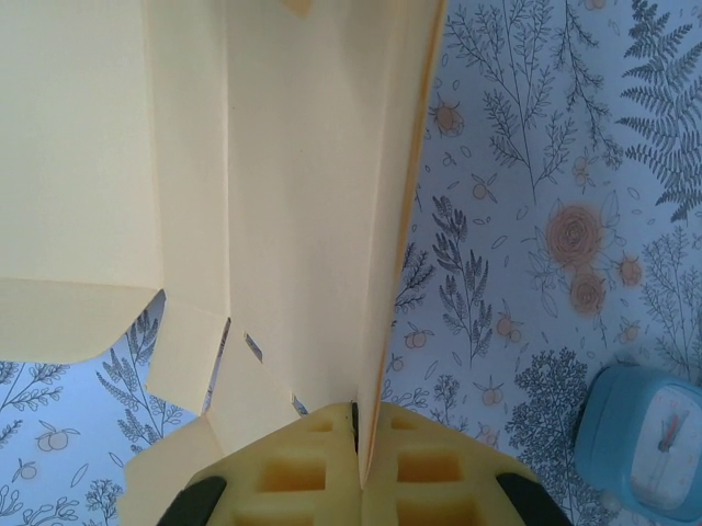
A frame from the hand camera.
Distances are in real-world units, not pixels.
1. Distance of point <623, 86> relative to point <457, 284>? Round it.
Around 0.18 m.
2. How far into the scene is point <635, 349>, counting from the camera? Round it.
Its depth is about 0.31 m.
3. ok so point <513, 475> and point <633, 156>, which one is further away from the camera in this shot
Point <633, 156> is further away.
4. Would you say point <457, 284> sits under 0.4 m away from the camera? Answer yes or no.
Yes.
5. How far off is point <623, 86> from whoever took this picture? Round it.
0.29 m, roughly.
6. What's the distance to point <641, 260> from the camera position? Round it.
Somewhere near 0.30 m.
